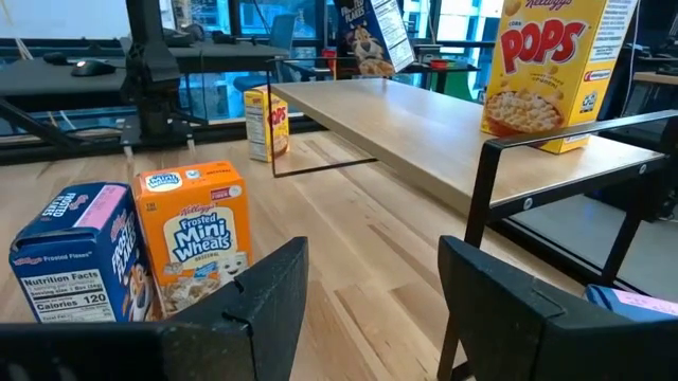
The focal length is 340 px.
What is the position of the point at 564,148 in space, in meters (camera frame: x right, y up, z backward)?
(0.163, 0.033, -0.255)

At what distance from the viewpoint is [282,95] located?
0.46 meters

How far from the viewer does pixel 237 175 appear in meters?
0.26

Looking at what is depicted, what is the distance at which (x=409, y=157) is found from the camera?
24.1 centimetres

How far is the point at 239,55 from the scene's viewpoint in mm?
1046

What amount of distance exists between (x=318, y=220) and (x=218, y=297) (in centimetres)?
37.9

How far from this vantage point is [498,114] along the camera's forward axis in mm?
288

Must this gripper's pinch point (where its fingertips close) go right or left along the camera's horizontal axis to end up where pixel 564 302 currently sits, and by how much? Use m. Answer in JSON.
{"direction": "right", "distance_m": 0.030}

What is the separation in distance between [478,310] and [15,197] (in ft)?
2.04

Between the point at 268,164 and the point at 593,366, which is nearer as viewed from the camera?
the point at 593,366

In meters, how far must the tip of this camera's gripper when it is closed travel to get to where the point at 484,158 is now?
0.09

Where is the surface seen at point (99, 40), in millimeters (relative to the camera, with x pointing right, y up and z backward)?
(-1860, 1141, -2554)

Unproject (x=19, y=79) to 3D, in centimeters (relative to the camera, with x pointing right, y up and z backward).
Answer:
(-86.4, 29.7, -90.0)

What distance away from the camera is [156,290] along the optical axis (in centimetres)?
27.5

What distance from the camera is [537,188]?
20.0cm

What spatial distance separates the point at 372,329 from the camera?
28.9 cm

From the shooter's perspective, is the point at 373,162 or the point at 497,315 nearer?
the point at 497,315

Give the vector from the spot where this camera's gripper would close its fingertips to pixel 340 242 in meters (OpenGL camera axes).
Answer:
(-0.017, -0.041, -0.293)

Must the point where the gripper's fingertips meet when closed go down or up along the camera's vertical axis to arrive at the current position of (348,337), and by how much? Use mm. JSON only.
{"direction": "down", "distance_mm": 101}

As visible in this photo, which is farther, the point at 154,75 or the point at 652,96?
the point at 652,96

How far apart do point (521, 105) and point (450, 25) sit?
4068mm

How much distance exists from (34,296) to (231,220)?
12.2 cm

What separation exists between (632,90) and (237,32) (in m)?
3.05

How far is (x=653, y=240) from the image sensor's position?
78.16 inches

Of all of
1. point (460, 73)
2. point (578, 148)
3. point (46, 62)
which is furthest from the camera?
point (460, 73)

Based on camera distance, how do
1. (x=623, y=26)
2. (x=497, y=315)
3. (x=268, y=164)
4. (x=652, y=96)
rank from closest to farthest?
(x=497, y=315)
(x=623, y=26)
(x=268, y=164)
(x=652, y=96)

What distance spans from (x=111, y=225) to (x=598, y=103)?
1.130 feet
